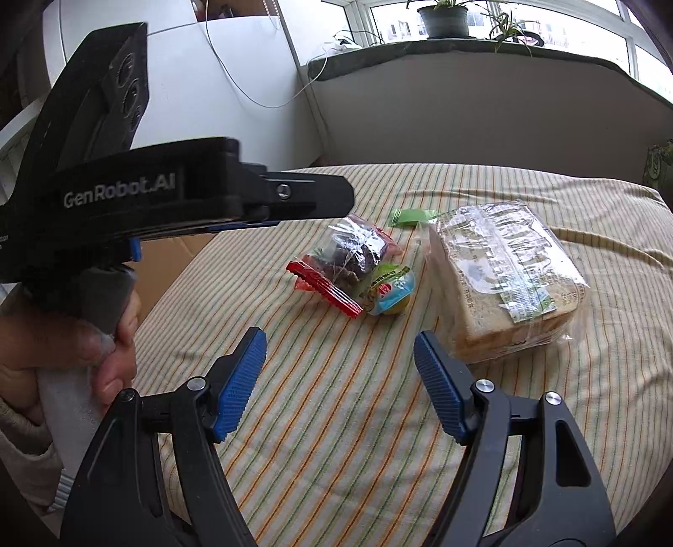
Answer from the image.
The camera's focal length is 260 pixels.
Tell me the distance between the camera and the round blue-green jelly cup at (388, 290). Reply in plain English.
Judging by eye, the round blue-green jelly cup at (388, 290) is 154 mm from the camera.
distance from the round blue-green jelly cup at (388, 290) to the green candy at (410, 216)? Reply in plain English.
The Euclidean distance from the round blue-green jelly cup at (388, 290) to the green candy at (410, 216) measures 100 mm.
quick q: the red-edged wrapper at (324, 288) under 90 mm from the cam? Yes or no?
No.
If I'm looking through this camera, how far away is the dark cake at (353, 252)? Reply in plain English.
The dark cake at (353, 252) lies at roughly 166 mm from the camera.
